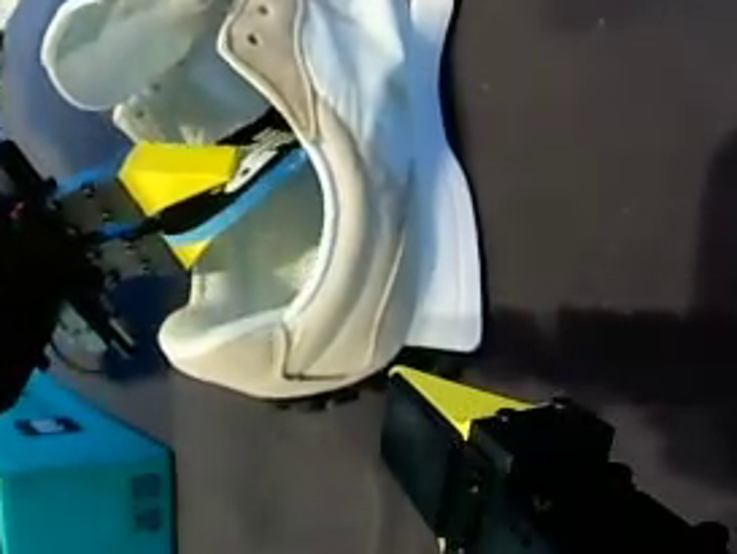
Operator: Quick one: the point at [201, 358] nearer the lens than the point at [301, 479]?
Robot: yes
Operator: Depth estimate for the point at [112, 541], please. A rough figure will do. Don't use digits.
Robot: three hundred seventy-eight millimetres
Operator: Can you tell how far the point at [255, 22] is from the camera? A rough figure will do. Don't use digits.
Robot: one hundred seventy-five millimetres
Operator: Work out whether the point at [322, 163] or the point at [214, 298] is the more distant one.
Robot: the point at [214, 298]
